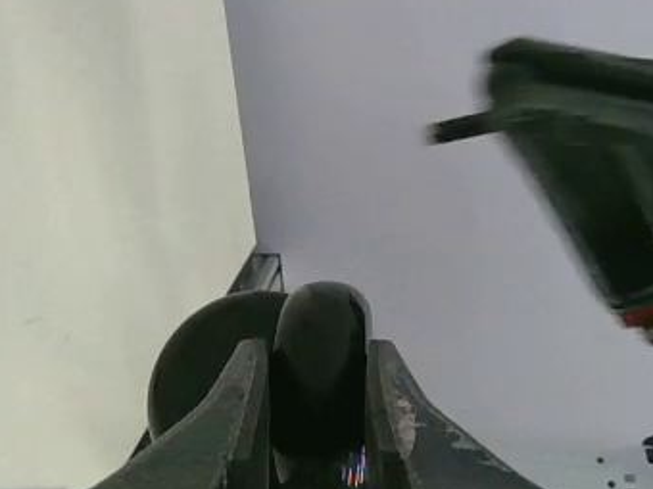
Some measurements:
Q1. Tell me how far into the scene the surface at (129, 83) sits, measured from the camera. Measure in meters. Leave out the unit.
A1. 0.472

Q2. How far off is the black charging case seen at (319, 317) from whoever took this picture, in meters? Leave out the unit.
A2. 0.144

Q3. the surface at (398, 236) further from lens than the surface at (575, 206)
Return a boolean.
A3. True

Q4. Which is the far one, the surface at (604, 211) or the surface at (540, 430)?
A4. surface at (540, 430)

